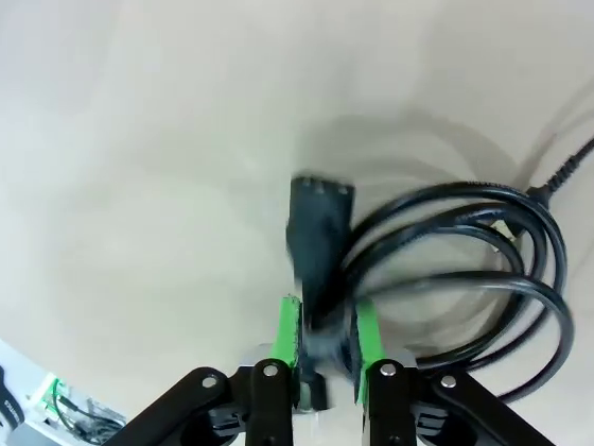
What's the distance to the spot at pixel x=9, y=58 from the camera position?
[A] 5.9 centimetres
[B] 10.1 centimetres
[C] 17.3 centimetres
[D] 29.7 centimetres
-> [C] 17.3 centimetres
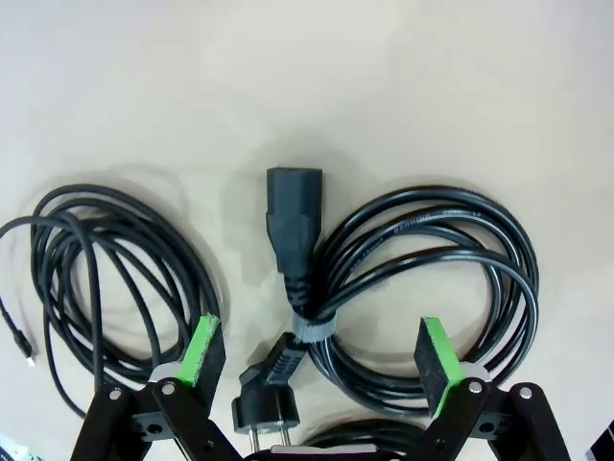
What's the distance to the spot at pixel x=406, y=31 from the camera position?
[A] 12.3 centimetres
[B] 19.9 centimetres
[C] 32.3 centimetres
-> [A] 12.3 centimetres
